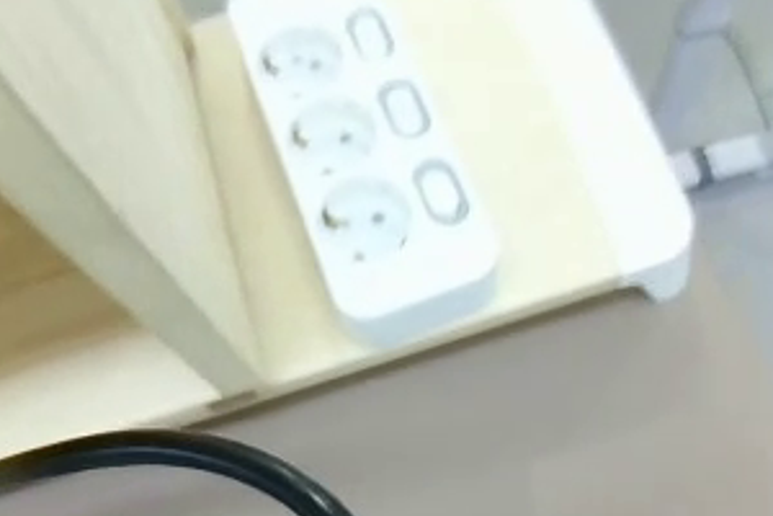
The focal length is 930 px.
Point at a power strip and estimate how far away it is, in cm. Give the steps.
Pixel: (362, 166)
Edge pixels: (286, 176), (432, 111)
Apparent size = sqrt((432 - 286)**2 + (176 - 111)**2) = 160 px
Actual size ~ 6.7 cm
Distance = focal length * actual size / apparent size = 930 * 6.7 / 160 = 38.9 cm
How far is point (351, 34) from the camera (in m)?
0.397
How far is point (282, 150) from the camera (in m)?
0.390
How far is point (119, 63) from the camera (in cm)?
26.8
